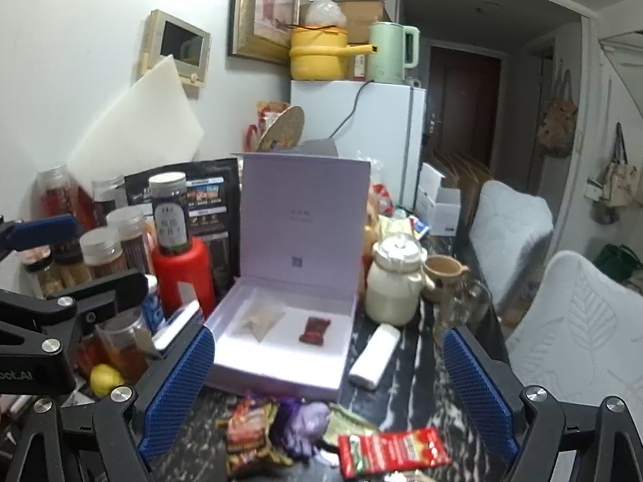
Question: First claim: the lid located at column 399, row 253 is nearer the camera than the long red-green packet located at column 401, row 451. Second claim: the long red-green packet located at column 401, row 451 is nearer the camera than the lid. Which is true, the first claim or the second claim?
Answer: The second claim

Question: If the lens is focused on the long red-green packet located at column 401, row 451, should I tell the photographer to turn the focus nearer or farther to sharpen the lid?
Answer: Farther

Question: If your eyes travel up the frame, which of the long red-green packet located at column 401, row 451 or the lid is the final one they meet?
Answer: The lid

